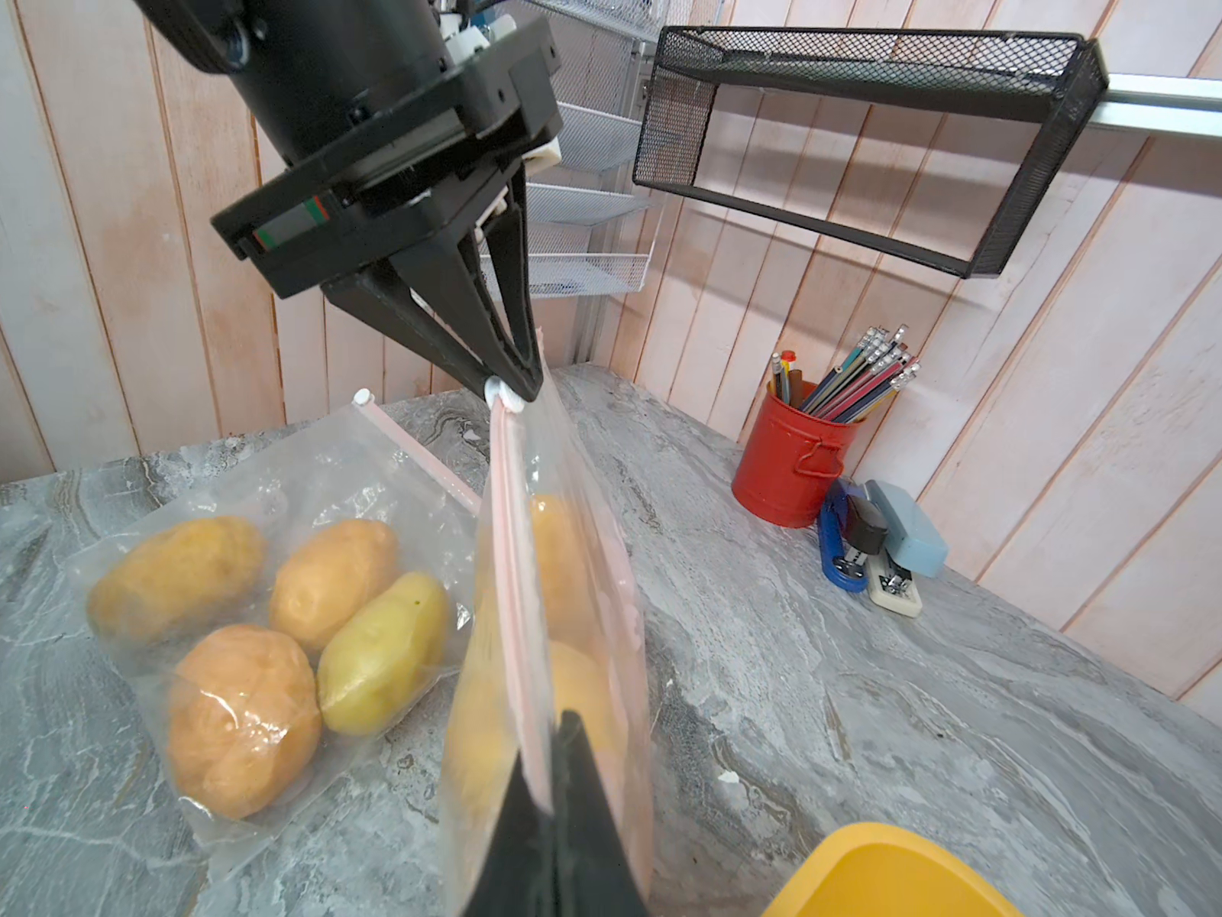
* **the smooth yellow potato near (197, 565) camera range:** 30.4cm
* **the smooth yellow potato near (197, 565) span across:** 5.7cm
